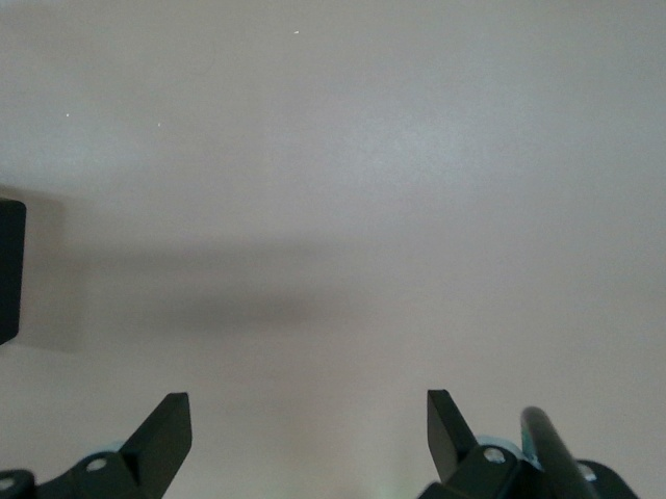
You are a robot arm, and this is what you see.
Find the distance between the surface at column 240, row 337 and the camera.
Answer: About 65 cm
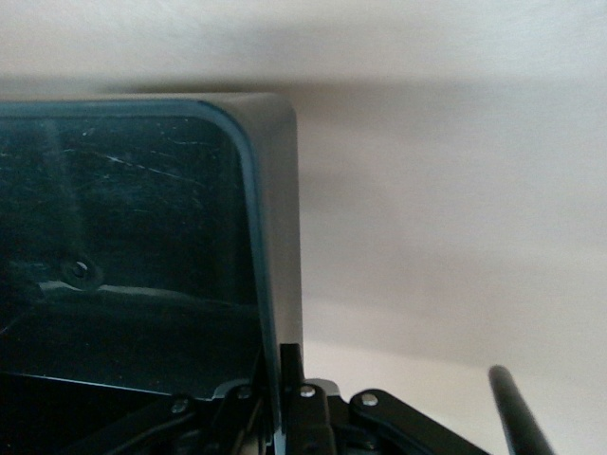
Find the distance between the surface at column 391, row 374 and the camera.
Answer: About 40 cm
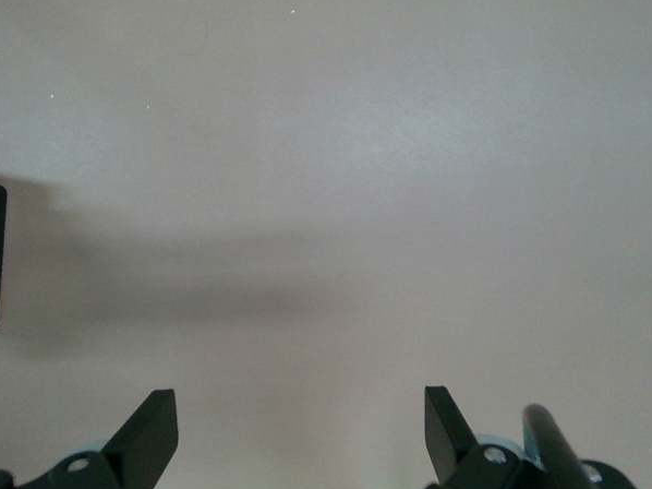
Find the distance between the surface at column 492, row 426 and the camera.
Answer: About 66 cm
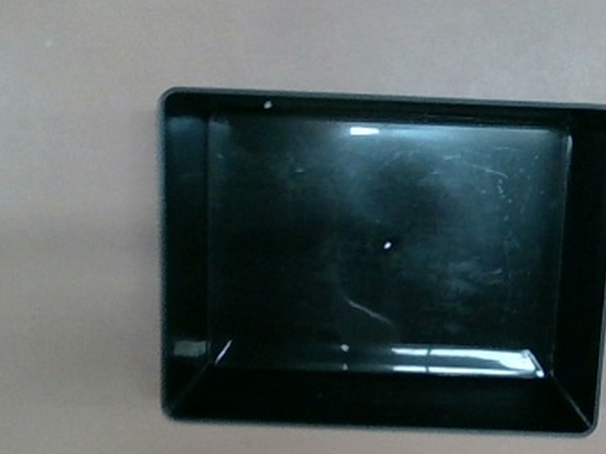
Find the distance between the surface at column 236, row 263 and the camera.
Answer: About 60 cm
